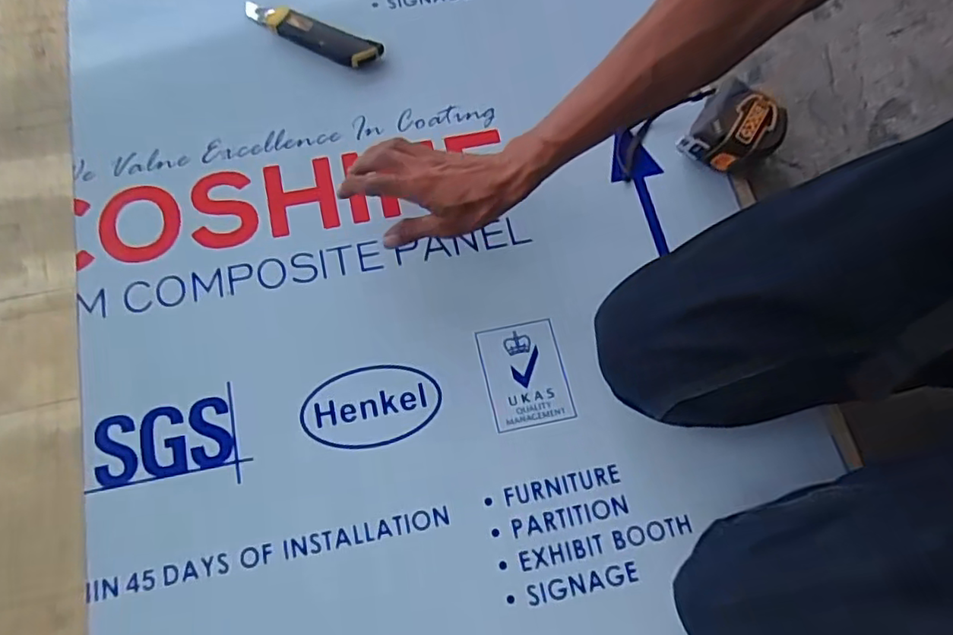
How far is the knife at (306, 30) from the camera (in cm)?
62.8
